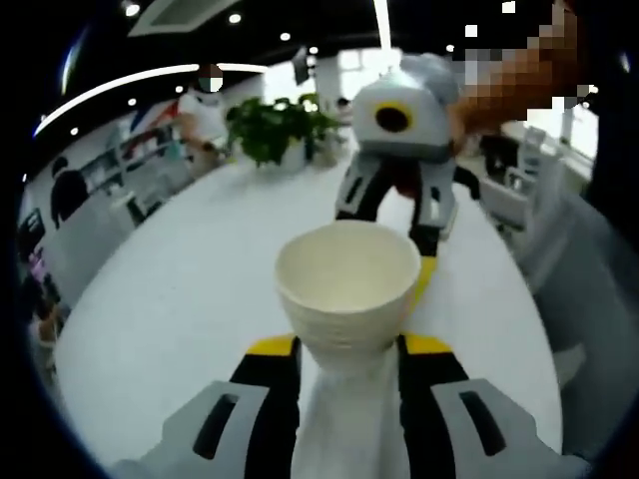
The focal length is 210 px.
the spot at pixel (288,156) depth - 66.1 centimetres
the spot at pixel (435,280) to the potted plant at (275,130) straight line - 57.9 centimetres
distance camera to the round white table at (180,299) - 27.9 centimetres
